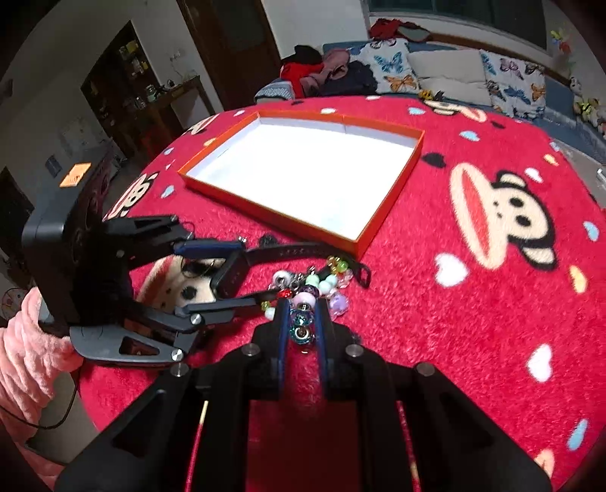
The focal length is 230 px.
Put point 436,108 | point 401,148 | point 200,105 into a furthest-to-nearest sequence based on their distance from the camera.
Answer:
point 200,105
point 436,108
point 401,148

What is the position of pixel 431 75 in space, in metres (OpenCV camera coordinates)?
(0.875, -1.180, 1.081)

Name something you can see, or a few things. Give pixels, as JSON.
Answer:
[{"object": "pink fluffy sleeve", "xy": [27, 348]}]

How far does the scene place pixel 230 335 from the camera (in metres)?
0.169

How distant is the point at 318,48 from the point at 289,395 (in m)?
2.100

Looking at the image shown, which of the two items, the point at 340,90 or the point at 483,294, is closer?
the point at 483,294

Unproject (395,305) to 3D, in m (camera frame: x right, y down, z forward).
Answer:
(0.067, 0.043, 0.158)

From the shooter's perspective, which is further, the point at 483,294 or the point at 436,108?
the point at 436,108

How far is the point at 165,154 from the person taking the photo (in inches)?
19.09

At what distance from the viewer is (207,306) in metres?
0.142

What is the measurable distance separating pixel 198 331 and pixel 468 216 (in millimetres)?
250

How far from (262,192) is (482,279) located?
245 millimetres

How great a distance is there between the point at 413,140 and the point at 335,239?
185 millimetres

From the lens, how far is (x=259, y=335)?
9.0cm

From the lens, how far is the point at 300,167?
27.8 centimetres

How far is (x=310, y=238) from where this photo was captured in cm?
19.9

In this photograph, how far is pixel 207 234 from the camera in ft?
0.814

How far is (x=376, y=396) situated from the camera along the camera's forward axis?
0.186ft
